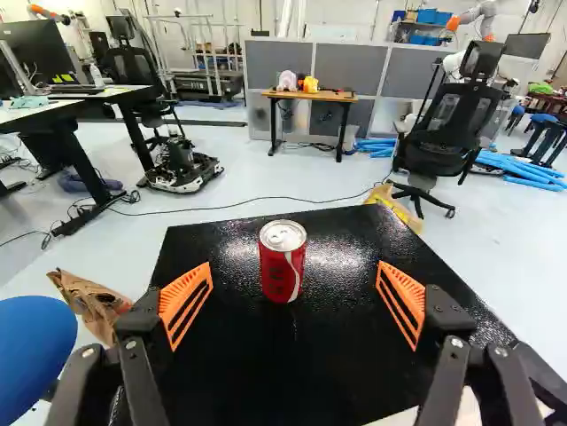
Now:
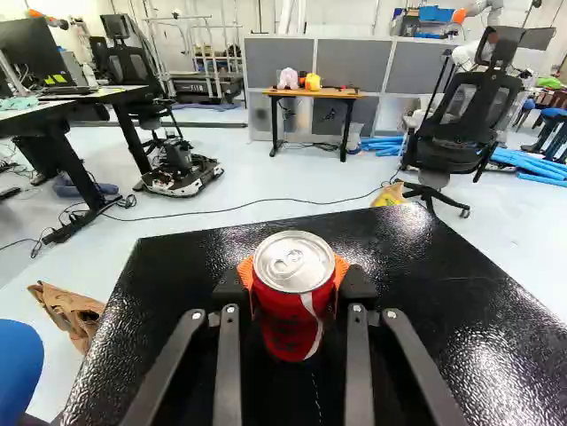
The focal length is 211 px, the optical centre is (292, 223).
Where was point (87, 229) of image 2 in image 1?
[94, 223]
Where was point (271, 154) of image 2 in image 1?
[269, 154]
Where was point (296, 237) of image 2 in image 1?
[286, 224]
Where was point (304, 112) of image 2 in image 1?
[302, 113]
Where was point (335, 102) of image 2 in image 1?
[332, 105]
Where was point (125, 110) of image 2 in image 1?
[129, 108]
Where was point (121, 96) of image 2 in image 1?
[127, 96]
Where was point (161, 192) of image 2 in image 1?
[164, 188]
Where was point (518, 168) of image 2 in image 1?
[505, 171]
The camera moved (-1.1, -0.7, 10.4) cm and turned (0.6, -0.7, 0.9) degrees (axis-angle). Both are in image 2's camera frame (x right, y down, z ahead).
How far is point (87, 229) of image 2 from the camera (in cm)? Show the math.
In image 1: (94, 223)
Lens distortion: small
Without the rotation = (94, 223) rotated by (-0.6, 0.7, -0.9) degrees = (99, 228)
Shift in x = 99 - 87 = 12 px
Pixels from centre = 99 - 292 = -193 px
Depth = (focal length × move right - pixels from centre × move ahead) / shift = (211 × (-1.1) - (-193) × 10.4) / 12 = (-232.1 - (-2007.2)) / 12 = 1775.1 / 12 = 147.9 cm
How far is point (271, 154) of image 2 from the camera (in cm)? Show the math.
In image 1: (269, 154)
Lens distortion: small
Without the rotation = (269, 154) rotated by (-0.6, 0.7, -0.9) degrees = (271, 157)
Shift in y = 157 - 154 = 3 px, too small to triangulate
Estimated depth ≈ 261.6 cm
